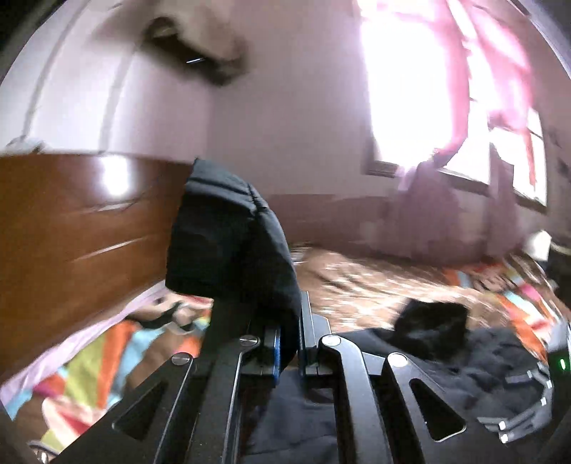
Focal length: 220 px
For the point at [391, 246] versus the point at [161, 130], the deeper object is the point at [391, 246].
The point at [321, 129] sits 107.1 centimetres from the camera.
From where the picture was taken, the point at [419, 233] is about 98.9 centimetres away.
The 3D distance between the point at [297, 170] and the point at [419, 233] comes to 74.0 centimetres.
